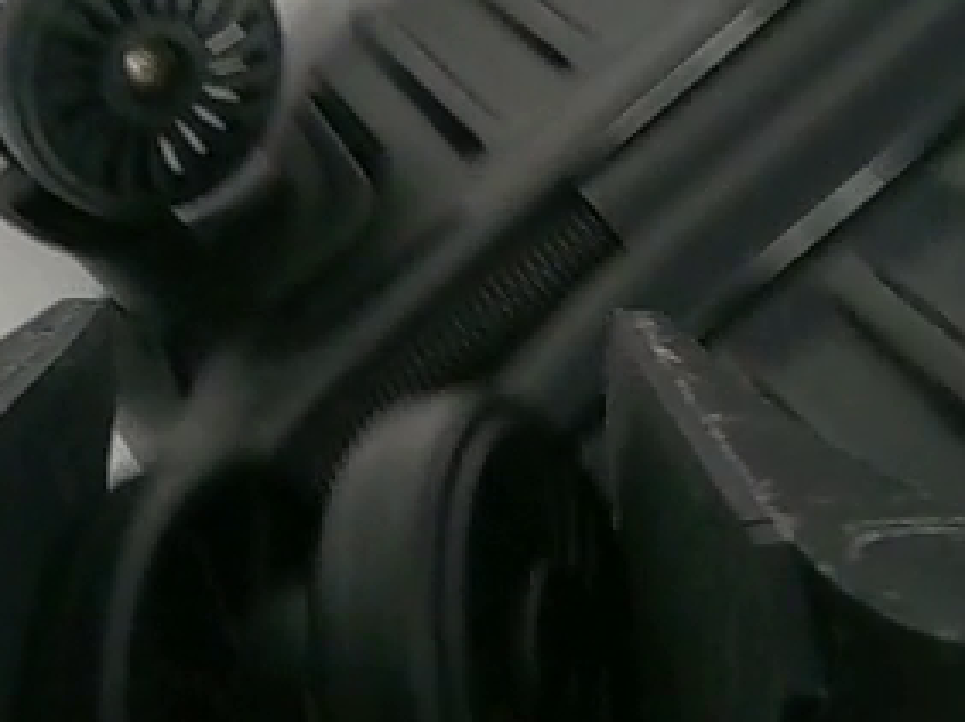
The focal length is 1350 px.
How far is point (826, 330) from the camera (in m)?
0.174
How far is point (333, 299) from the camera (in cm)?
20.7
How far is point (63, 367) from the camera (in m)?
0.122
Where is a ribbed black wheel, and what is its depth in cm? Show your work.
Location: (131, 80)
Opposite edges: (8, 2), (265, 131)
Size in pixels = sqrt((265 - 8)^2 + (131 - 2)^2) = 288 px
Real size ≈ 4.8 cm
Depth = focal length * real size / size in pixels = 1350 * 4.8 / 288 = 22.5 cm
